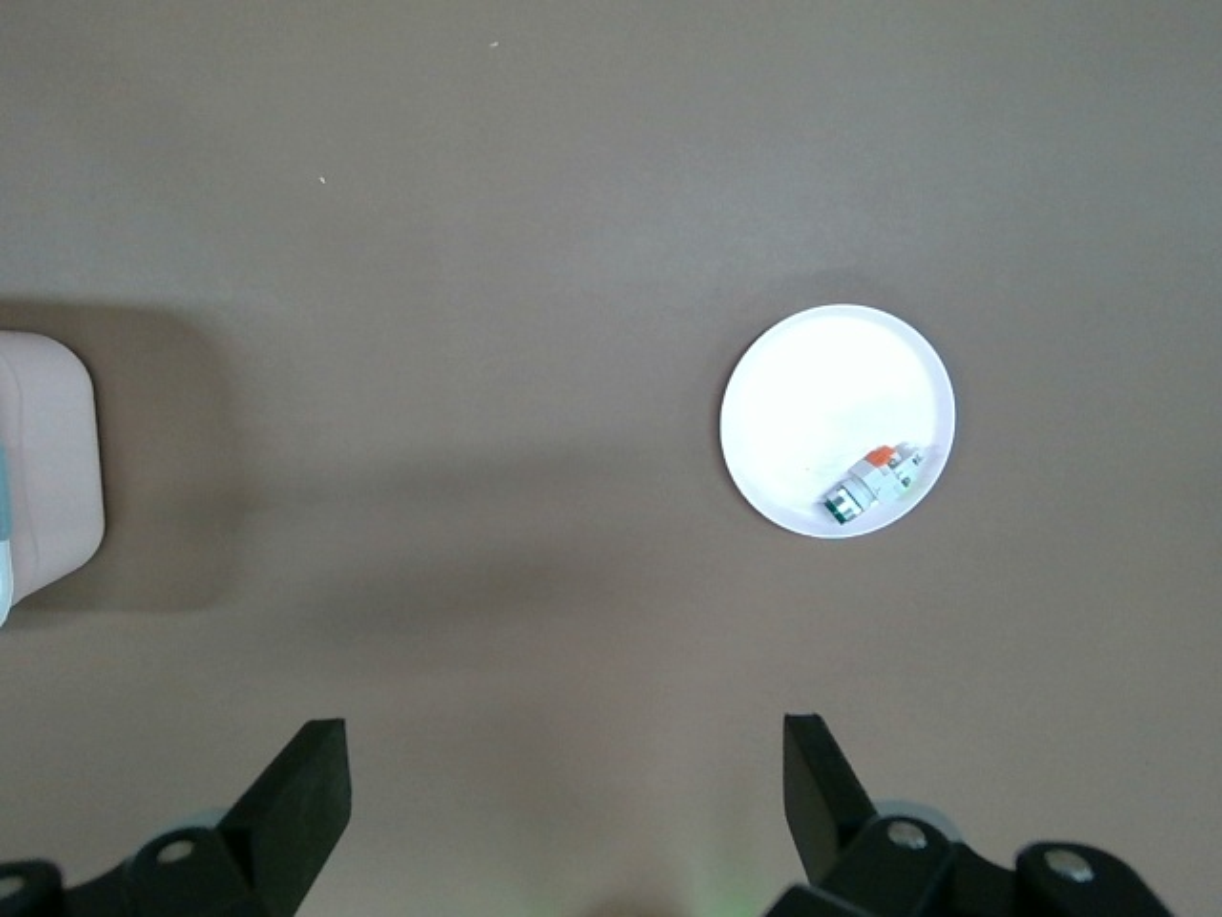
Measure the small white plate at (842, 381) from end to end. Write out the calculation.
True size ≈ 18.4 cm
Edges: (837, 304), (837, 537)
Size in the image = 537 - 304 = 233 px
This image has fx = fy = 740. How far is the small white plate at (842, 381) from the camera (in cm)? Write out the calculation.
Depth = focal length × true size / size in the image = 740 × 18.4 / 233 = 58.4 cm
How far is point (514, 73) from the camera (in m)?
0.56
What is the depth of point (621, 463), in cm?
60.4
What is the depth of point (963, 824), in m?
0.66
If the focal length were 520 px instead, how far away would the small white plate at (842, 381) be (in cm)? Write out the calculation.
Depth = focal length × true size / size in the image = 520 × 18.4 / 233 = 41.1 cm
